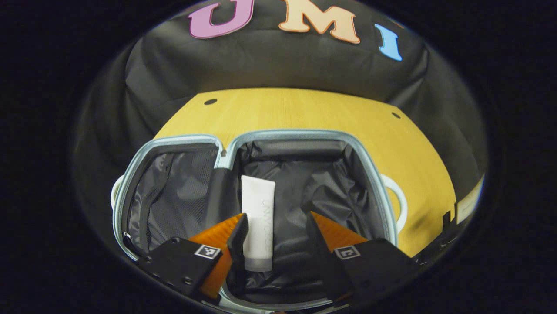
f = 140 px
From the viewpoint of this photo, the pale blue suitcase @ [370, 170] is 182 mm away.
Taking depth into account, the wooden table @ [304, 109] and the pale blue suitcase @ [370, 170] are 333 mm apart.
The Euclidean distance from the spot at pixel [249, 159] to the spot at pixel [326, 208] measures 159 mm.
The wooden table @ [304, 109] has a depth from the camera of 434 mm.
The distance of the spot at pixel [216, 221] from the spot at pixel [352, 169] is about 228 mm.
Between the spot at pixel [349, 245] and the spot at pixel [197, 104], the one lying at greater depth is the spot at pixel [197, 104].
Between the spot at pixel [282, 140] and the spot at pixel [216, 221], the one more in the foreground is the spot at pixel [216, 221].
